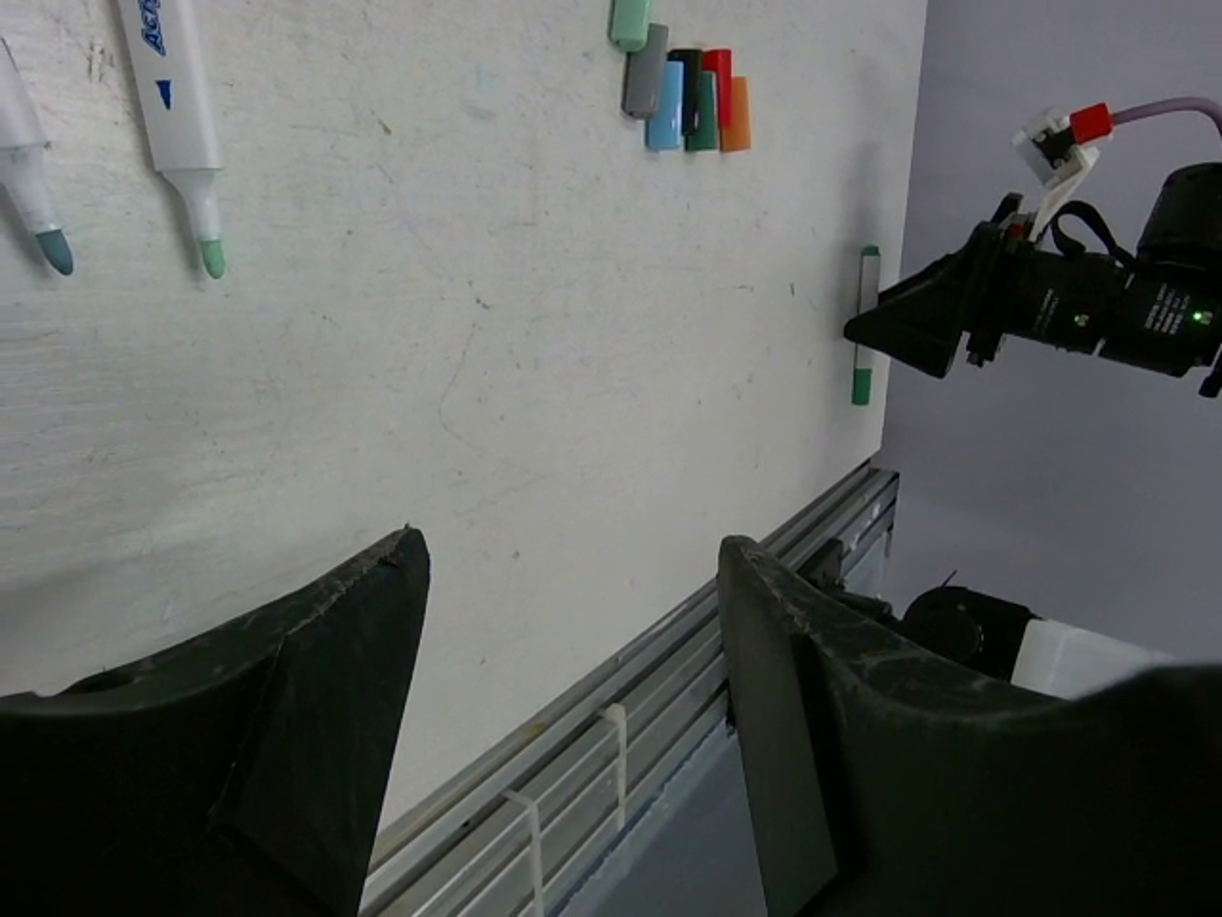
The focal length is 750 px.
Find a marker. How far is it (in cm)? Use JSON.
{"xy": [167, 113], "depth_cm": 13.8}
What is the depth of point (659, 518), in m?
0.35
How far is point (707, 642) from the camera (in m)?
0.43
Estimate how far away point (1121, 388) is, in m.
0.64
